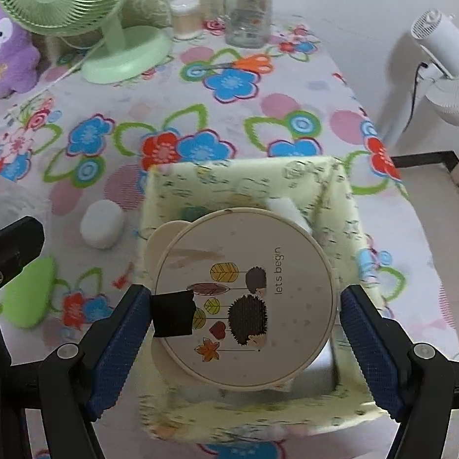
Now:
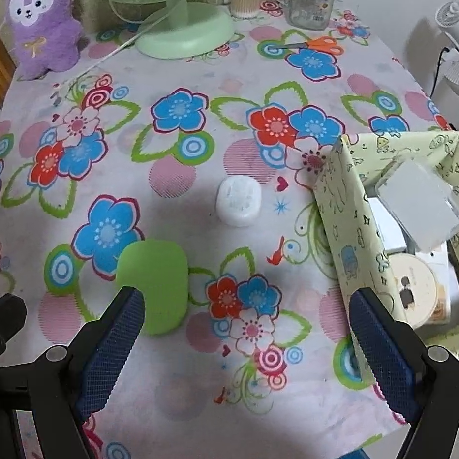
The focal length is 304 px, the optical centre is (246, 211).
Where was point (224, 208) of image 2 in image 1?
[84, 231]
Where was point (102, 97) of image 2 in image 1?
[41, 120]
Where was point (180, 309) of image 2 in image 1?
[38, 311]
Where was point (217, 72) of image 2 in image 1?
[133, 97]
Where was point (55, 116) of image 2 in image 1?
[6, 135]
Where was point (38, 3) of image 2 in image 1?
[0, 34]
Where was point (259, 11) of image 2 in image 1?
[201, 31]
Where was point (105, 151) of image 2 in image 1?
[27, 170]
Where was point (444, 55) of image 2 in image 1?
[421, 71]
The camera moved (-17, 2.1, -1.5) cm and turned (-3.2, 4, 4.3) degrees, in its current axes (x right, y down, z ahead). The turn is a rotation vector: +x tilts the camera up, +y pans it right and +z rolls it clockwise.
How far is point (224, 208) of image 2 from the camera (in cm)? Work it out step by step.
Same point in image 1: (84, 231)
Lens distortion: too large to triangulate
Estimated depth ≈ 29.4 cm
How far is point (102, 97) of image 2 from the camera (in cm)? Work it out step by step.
Same point in image 1: (41, 120)
Lens distortion: too large to triangulate
Estimated depth ≈ 38.6 cm
